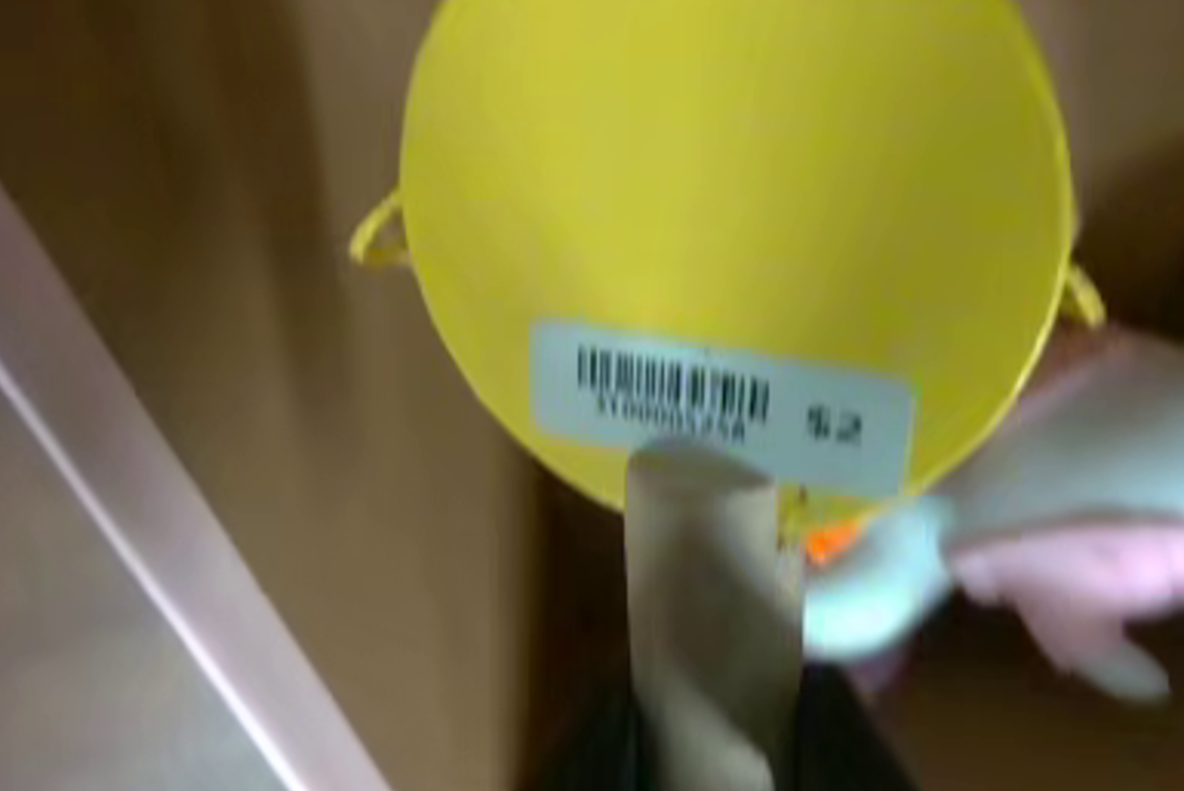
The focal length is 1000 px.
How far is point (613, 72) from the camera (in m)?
0.07
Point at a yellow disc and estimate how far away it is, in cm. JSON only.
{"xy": [736, 161], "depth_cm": 6.9}
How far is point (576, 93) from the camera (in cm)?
7.1
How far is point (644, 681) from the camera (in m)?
0.08
